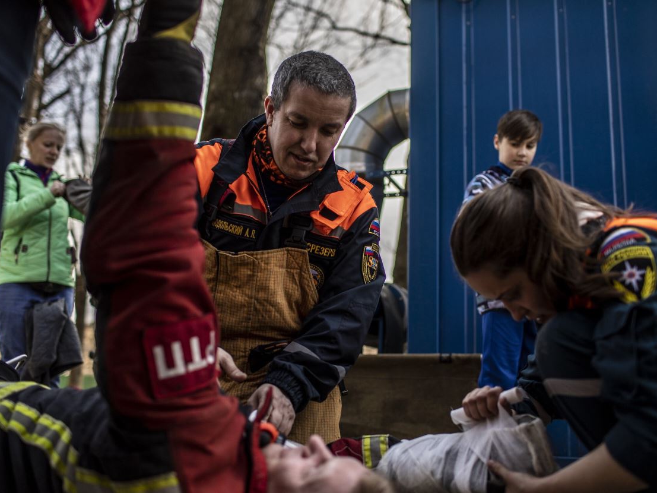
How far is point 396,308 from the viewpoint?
6198mm

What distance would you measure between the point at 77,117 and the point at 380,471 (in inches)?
498

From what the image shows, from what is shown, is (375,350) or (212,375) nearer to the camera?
(212,375)

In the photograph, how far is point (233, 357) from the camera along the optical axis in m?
2.42

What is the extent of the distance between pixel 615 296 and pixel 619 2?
4332 mm

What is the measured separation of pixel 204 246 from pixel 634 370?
1.49m

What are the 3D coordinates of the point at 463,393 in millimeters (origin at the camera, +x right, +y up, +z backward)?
(900, -977, -4389)

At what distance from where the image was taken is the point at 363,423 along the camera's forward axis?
4.53m

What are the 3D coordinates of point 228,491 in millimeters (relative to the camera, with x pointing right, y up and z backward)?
(-208, -510, -1375)

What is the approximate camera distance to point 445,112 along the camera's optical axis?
5.35m

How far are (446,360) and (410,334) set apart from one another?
2.48ft

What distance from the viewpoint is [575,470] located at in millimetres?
1512

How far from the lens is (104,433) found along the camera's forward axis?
146 cm

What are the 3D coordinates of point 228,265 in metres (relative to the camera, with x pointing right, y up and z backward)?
(-0.36, -0.07, -2.37)

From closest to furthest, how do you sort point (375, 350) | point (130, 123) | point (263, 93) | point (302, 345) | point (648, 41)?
point (130, 123)
point (302, 345)
point (648, 41)
point (263, 93)
point (375, 350)

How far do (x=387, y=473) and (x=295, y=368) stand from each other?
51 cm

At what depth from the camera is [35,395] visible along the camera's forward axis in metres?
1.82

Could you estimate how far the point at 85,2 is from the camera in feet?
4.65

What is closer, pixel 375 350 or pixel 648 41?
pixel 648 41

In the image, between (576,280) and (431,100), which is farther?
(431,100)

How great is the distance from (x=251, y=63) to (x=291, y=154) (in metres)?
3.74

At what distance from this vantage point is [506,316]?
3.72 m

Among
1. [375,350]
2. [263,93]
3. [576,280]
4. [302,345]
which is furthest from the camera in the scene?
[375,350]
